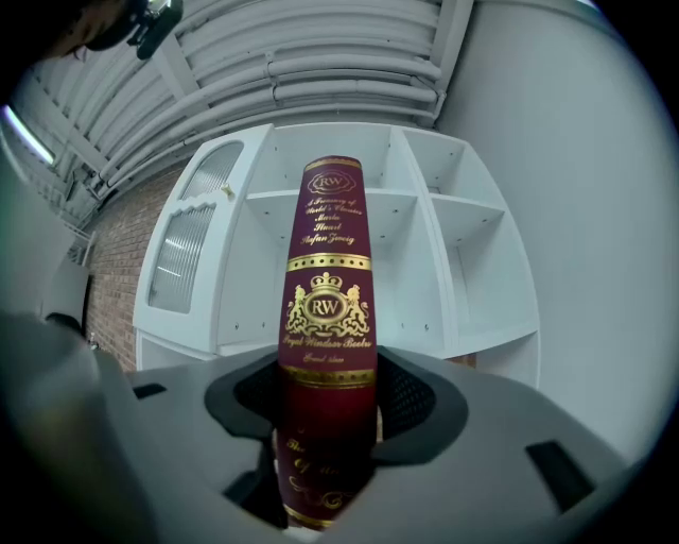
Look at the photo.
Q: Which object has the greater depth, the spot at pixel (x=203, y=294) or the spot at pixel (x=245, y=226)?
A: the spot at pixel (x=245, y=226)
Q: Please report the distance between the lens and the spot at pixel (x=370, y=294).
A: 89 mm
Q: Distance, the spot at pixel (x=331, y=134) to the spot at pixel (x=346, y=232)?
A: 554 mm
Q: What's the distance from my viewpoint to the spot at pixel (x=365, y=397)?
A: 73 mm
Q: Let me know the depth of the spot at pixel (x=346, y=232).
A: 94 mm
Q: I want to know how far the spot at pixel (x=233, y=204) is from the camera.
A: 289 mm
